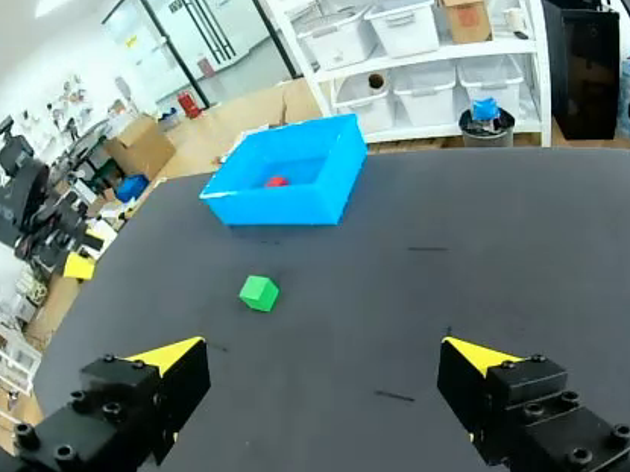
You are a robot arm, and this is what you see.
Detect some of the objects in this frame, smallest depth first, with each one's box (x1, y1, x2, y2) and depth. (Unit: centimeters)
green cube: [240, 275, 279, 313], 35.2 cm
blue box: [200, 114, 367, 225], 53.2 cm
trash can: [458, 109, 515, 147], 123.5 cm
white plastic storage bin: [298, 8, 376, 70], 124.3 cm
white plastic storage bin: [458, 55, 524, 120], 125.2 cm
white metal shelf: [314, 36, 537, 82], 126.9 cm
white plastic storage bin: [393, 61, 457, 126], 135.3 cm
white plastic storage bin: [335, 73, 395, 135], 151.7 cm
brown cardboard box: [103, 115, 176, 181], 296.1 cm

